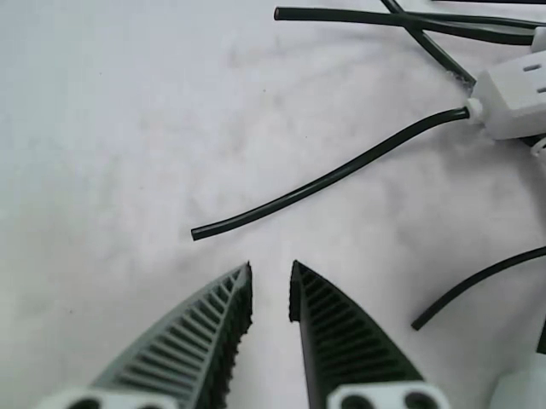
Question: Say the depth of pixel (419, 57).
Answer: 16.4 cm

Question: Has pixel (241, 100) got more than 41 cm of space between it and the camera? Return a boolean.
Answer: false

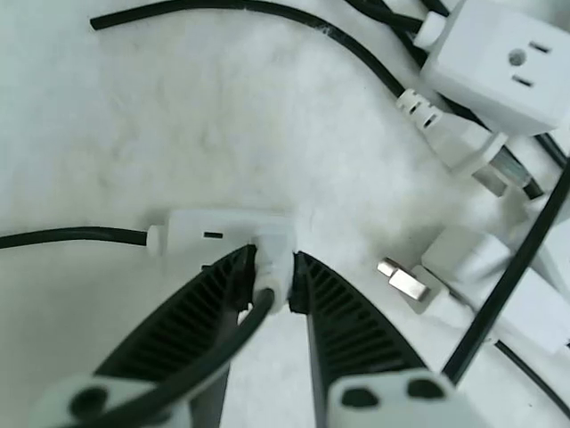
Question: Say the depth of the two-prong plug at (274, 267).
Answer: 12.2 cm

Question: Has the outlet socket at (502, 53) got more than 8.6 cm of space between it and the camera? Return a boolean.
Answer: true

